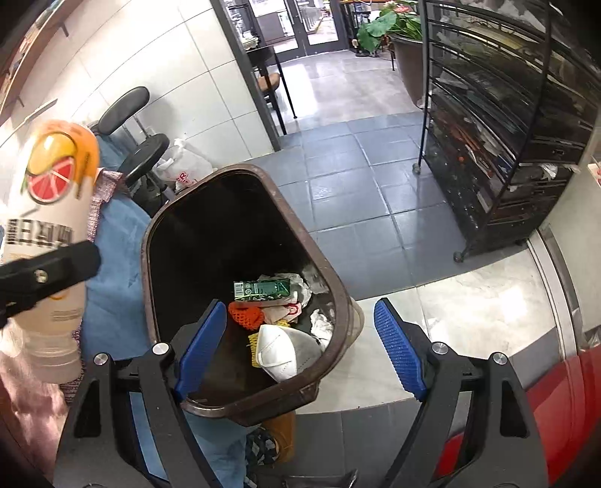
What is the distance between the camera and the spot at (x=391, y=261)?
approximately 74.4 centimeters
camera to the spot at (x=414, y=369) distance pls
approximately 6.6 centimeters
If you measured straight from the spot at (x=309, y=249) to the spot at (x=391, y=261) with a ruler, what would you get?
approximately 60.5 centimeters
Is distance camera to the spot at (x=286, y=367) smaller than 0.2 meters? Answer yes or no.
no
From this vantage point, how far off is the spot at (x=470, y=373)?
approximately 5.9 centimeters
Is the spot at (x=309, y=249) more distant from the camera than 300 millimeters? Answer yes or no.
no
